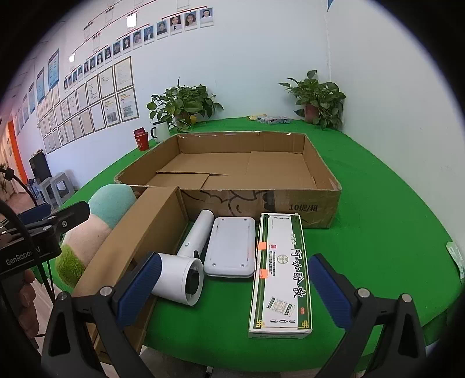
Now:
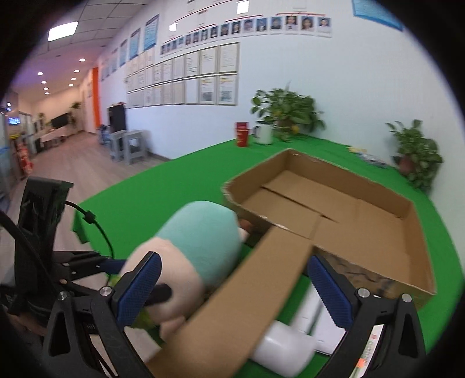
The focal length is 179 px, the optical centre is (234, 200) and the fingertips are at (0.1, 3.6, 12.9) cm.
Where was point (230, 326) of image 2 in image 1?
[114, 252]
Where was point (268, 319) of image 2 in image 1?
[140, 239]
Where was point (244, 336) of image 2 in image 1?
[123, 256]
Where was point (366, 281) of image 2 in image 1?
[244, 202]
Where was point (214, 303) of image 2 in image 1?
[107, 238]
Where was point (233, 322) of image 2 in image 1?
[116, 249]
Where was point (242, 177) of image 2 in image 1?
[131, 166]
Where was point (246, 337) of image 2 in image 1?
[124, 255]
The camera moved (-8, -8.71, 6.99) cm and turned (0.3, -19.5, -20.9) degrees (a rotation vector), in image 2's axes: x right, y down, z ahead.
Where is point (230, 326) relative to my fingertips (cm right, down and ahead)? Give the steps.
Same point in image 1: (114, 252)
Lens distortion: too large to triangulate
Depth ≈ 12.4 cm
Right of the camera ≈ -0.3 cm
Down from the camera ≈ 10.6 cm
From the fingertips = (right, down, depth) - fingertips = (-0.3, 10.6, 12.4) - (0.1, 3.6, 12.9) = (-0.4, 7.0, -0.5) cm
Is that point where the fingertips would close? no
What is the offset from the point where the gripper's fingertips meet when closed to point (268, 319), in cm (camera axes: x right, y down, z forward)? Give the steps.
Same point in image 1: (140, 239)
Lens distortion: too large to triangulate
Depth ≈ 12.9 cm
Right of the camera ≈ 3.0 cm
Down from the camera ≈ 10.3 cm
From the fingertips = (right, down, depth) - fingertips = (3.0, 10.3, 12.9) - (0.1, 3.6, 12.9) = (2.9, 6.7, 0.0) cm
Is that point where the fingertips would close? no
